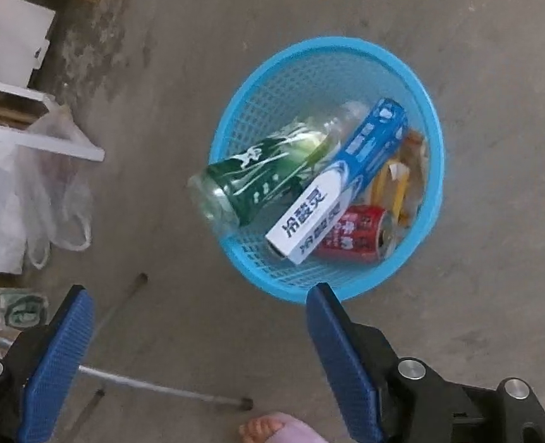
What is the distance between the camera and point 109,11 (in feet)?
3.400

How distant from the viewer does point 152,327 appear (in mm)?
781

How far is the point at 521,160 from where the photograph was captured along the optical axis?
0.413 m

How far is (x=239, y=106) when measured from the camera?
0.414m

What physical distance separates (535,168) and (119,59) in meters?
1.016

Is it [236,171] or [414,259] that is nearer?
[236,171]

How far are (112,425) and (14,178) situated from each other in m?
0.951

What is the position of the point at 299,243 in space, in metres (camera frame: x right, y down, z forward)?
(0.026, 0.021, 0.373)

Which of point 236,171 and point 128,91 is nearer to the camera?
point 236,171

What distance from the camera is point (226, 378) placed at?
0.657 m

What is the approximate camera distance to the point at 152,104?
0.849 meters

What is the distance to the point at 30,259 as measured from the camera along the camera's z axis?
1.188 metres

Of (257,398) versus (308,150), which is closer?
(308,150)

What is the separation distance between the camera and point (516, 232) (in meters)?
0.414

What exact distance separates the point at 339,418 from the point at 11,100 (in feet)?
5.110

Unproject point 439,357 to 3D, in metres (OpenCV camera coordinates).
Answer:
(0.225, 0.176, 0.457)

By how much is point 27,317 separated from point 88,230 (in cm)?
45.3
